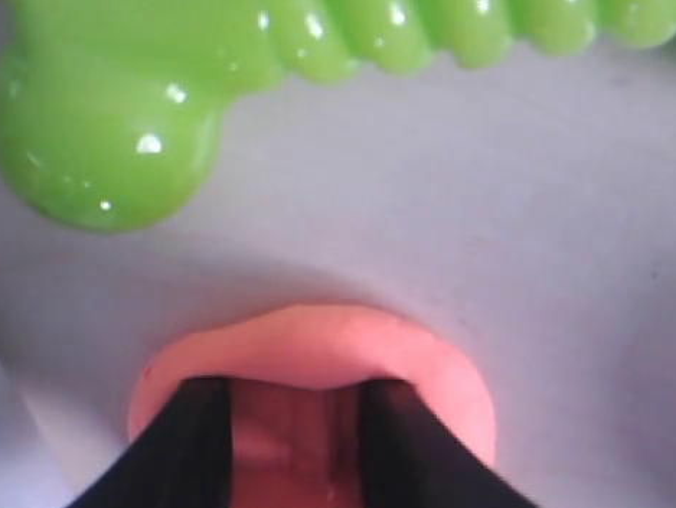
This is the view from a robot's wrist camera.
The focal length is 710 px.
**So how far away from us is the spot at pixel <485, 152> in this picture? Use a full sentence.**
In camera coordinates, the spot at pixel <485, 152> has a depth of 11 cm.

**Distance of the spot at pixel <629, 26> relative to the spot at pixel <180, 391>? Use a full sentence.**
Going straight from the spot at pixel <180, 391> to the spot at pixel <629, 26> covers 8 cm.

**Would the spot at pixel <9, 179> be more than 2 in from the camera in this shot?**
Yes

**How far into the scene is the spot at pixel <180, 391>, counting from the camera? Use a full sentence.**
From the lens, the spot at pixel <180, 391> is about 11 cm away.

